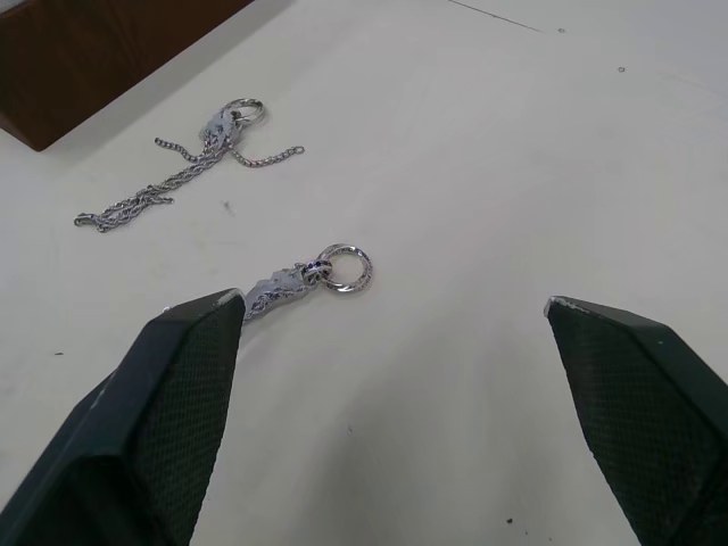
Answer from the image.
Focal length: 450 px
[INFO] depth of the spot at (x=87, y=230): 17.5cm.
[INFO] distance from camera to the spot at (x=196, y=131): 20.1cm.
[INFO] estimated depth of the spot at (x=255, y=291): 15.3cm.
